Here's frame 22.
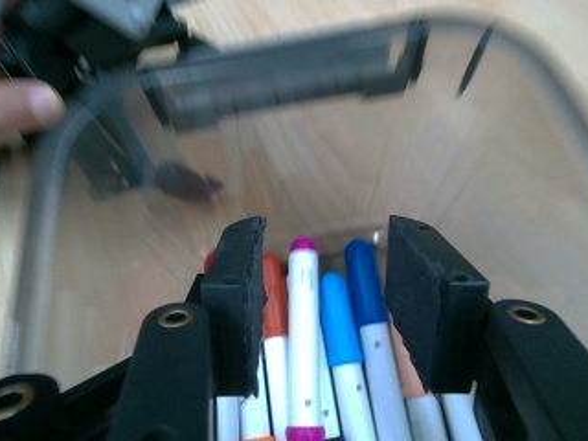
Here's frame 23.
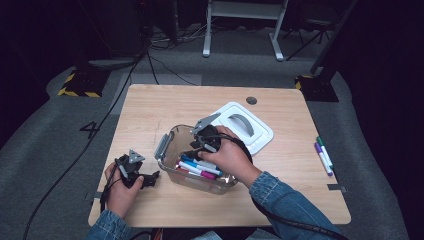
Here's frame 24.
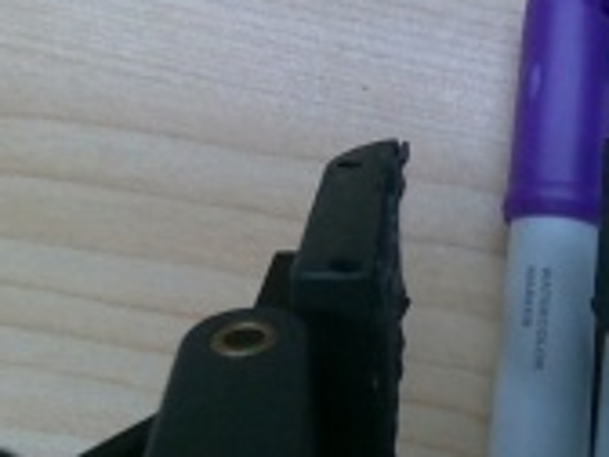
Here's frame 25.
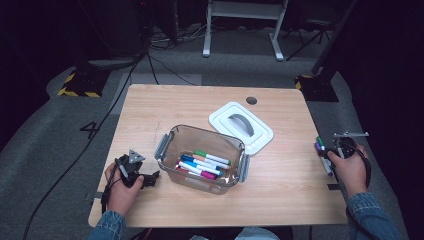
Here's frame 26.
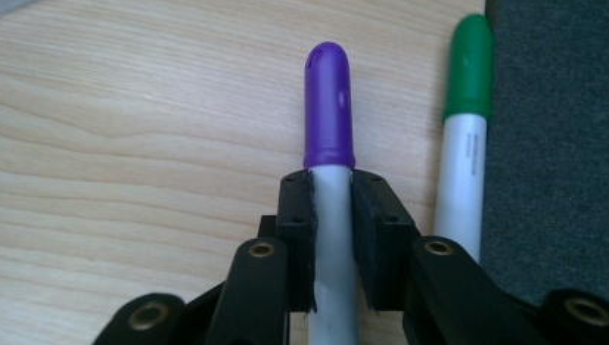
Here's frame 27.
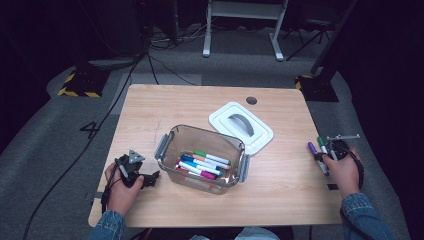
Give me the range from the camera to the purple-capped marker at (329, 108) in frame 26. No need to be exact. about 94 millimetres
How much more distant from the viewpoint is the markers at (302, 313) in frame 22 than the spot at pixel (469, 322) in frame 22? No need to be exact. about 122 millimetres
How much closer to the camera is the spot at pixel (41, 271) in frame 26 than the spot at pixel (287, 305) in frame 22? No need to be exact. 88 millimetres
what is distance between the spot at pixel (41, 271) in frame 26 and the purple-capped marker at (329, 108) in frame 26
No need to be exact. about 120 millimetres
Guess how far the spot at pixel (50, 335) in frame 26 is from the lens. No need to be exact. about 111 millimetres
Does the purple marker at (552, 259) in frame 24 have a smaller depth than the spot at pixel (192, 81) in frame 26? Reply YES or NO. YES
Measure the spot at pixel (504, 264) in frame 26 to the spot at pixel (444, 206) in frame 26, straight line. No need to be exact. about 782 millimetres
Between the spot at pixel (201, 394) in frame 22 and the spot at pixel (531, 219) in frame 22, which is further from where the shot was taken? the spot at pixel (531, 219) in frame 22
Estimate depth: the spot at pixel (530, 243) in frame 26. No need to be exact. about 753 millimetres
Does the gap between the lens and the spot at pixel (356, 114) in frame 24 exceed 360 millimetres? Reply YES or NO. NO
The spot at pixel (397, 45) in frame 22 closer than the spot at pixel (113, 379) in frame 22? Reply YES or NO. NO
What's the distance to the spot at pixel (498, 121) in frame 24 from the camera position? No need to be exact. about 139 millimetres
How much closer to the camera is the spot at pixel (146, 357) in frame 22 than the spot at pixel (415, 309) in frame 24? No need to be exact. 74 millimetres
